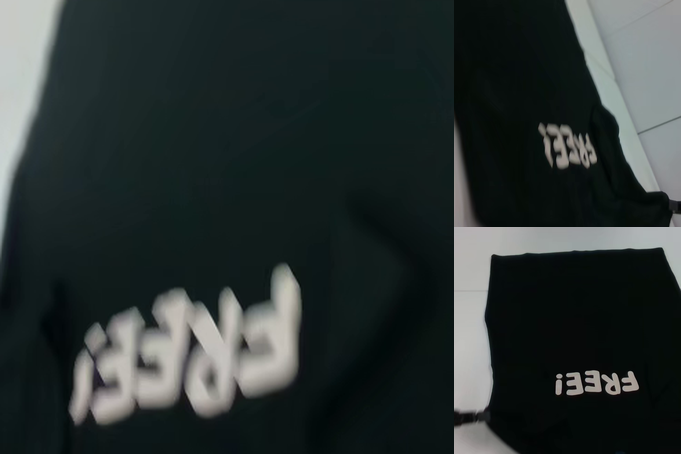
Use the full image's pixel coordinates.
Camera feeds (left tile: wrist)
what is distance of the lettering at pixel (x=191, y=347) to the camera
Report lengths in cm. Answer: 41.5 cm.
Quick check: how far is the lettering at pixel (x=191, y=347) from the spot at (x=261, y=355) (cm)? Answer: 5.6 cm.
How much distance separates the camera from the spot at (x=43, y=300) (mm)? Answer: 554 mm.
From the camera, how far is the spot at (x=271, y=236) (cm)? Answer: 39.7 cm.
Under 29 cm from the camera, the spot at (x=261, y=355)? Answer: No.
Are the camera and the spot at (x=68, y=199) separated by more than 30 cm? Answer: Yes.
